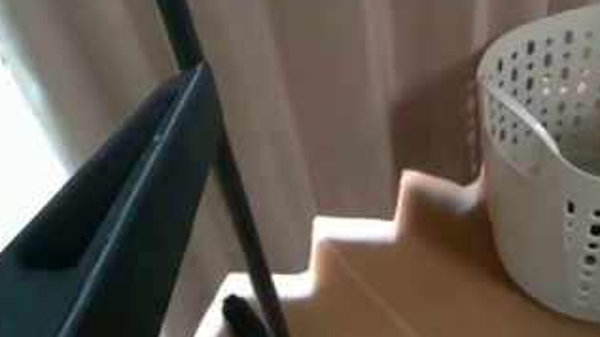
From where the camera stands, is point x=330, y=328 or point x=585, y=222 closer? point x=585, y=222
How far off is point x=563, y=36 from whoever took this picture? ~90.5 centimeters
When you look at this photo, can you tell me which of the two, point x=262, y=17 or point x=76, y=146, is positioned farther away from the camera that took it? point x=262, y=17
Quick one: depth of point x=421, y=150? ~106.1 centimeters
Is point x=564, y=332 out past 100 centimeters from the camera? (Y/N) N
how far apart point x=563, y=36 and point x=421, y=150 ~30.6 centimeters
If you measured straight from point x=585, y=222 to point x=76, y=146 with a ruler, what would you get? ~55.6 centimeters
